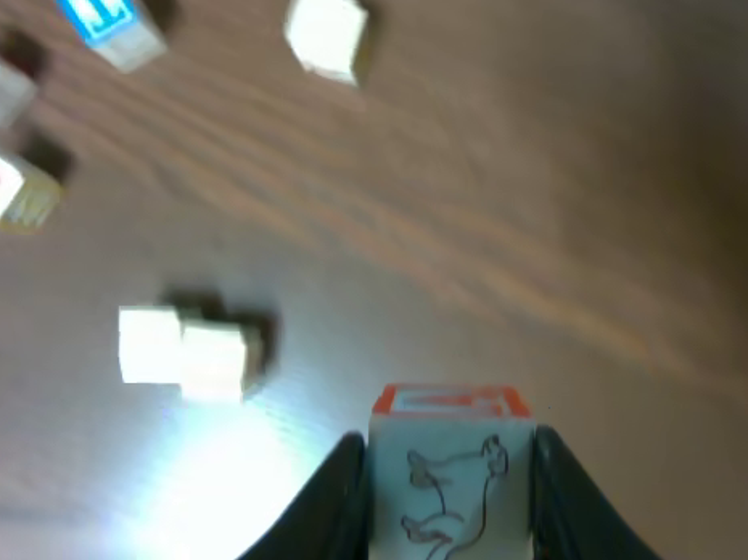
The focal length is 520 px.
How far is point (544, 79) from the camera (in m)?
0.297
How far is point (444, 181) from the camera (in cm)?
29.4
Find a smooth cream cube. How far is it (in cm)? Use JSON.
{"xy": [325, 23], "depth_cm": 26.3}
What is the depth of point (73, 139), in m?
0.287
